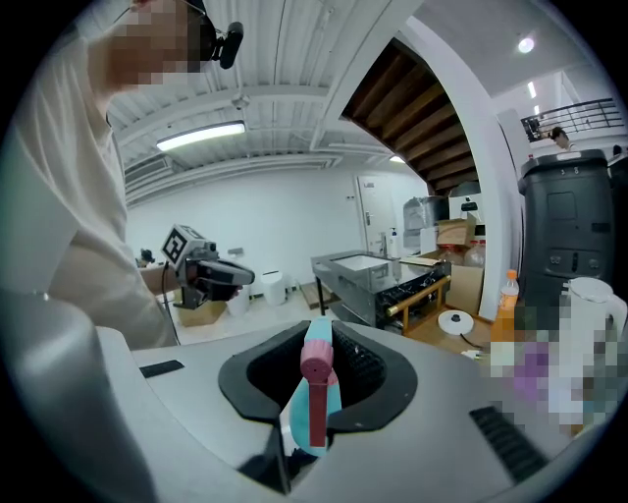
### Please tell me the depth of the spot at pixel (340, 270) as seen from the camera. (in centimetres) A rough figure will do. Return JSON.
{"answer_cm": 82}

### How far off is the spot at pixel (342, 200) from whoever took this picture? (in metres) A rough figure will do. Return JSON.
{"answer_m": 3.16}

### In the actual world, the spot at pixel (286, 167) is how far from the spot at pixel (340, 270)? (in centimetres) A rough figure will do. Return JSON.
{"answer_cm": 267}

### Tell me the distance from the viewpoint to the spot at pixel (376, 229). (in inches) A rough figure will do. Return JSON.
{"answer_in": 135}

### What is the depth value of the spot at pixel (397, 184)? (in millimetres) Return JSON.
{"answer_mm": 3534}

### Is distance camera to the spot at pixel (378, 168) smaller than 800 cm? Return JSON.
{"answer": true}

